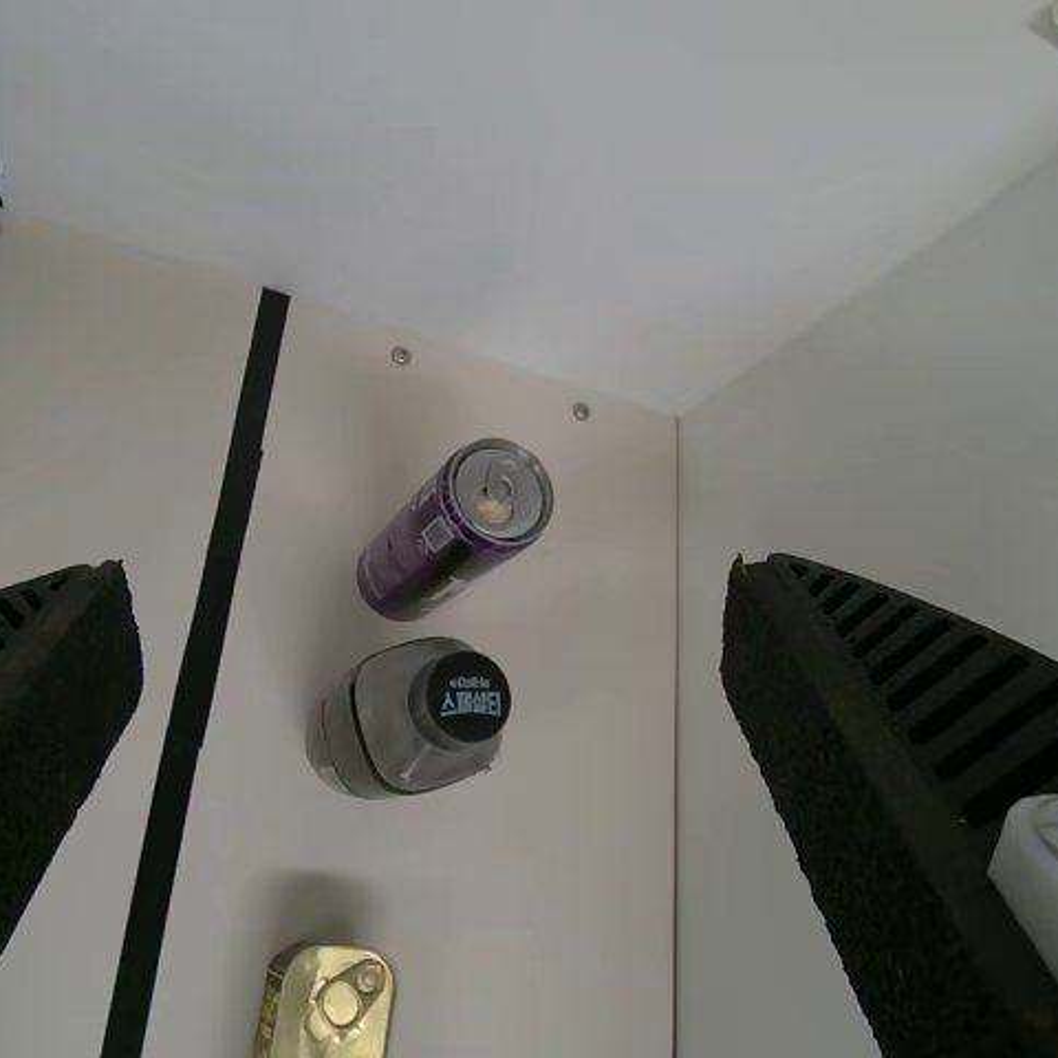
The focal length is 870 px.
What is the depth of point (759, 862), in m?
0.489
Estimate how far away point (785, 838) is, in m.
0.474
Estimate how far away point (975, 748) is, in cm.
7.6
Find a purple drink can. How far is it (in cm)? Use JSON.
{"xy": [483, 508], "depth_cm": 40.3}
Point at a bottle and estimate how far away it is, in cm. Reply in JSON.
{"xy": [411, 721], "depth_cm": 35.9}
